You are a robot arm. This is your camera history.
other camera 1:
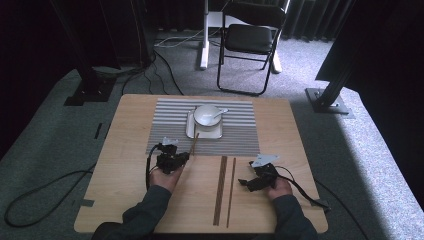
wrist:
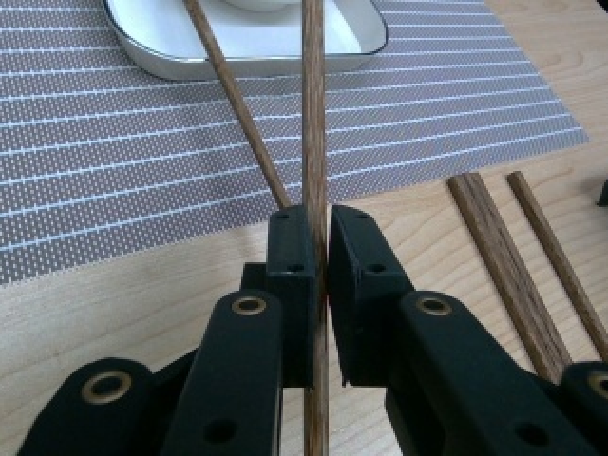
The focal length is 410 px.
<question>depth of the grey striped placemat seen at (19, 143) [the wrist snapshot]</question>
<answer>14.8 centimeters.</answer>
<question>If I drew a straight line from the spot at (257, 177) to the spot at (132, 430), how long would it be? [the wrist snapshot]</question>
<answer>13.9 centimeters.</answer>
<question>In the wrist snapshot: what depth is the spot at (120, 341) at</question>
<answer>13.2 centimeters.</answer>
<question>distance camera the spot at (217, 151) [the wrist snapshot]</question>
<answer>17.9 centimeters.</answer>
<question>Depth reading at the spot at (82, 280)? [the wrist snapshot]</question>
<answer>13.6 centimeters.</answer>
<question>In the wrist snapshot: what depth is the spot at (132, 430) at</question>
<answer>5.0 centimeters.</answer>
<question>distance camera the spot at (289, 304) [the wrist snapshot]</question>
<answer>7.8 centimeters.</answer>
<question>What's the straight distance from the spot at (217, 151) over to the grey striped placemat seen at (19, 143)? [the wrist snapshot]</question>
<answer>7.6 centimeters.</answer>
